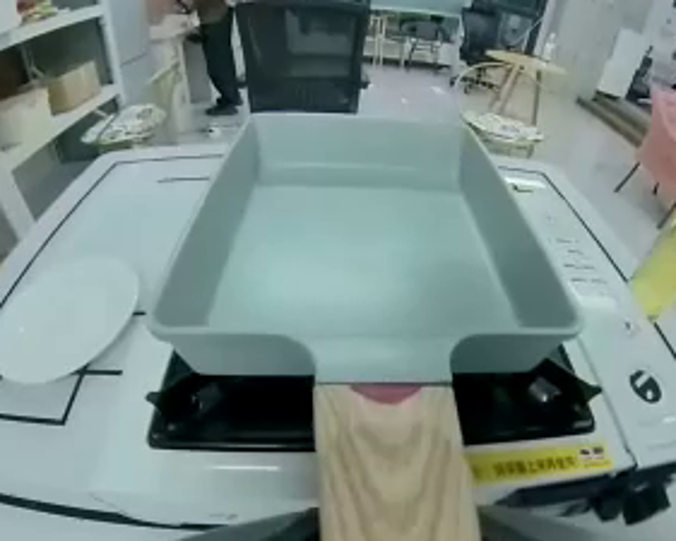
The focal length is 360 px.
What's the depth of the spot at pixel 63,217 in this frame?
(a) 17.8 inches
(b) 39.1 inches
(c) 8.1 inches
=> (a) 17.8 inches
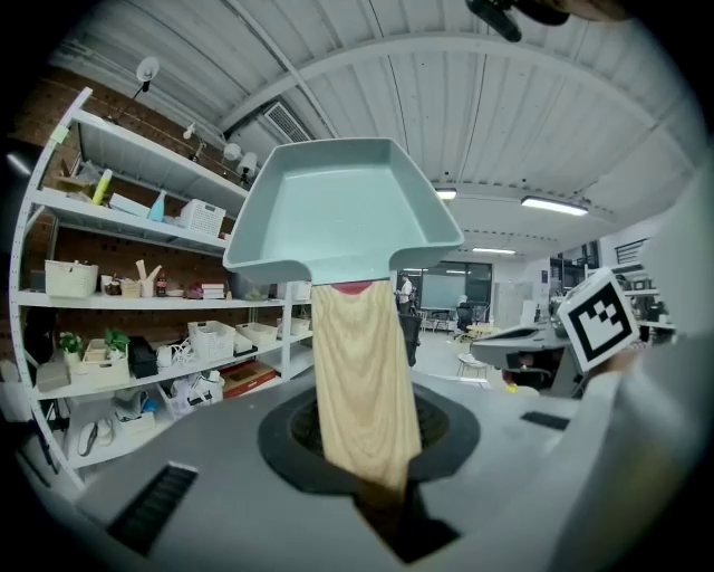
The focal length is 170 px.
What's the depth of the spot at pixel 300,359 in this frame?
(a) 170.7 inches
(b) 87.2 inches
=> (b) 87.2 inches
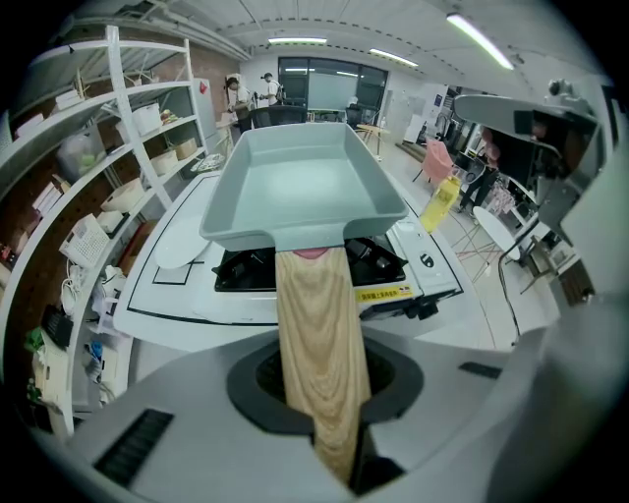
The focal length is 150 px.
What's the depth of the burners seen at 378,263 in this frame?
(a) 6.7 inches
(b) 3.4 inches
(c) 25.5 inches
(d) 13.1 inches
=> (a) 6.7 inches
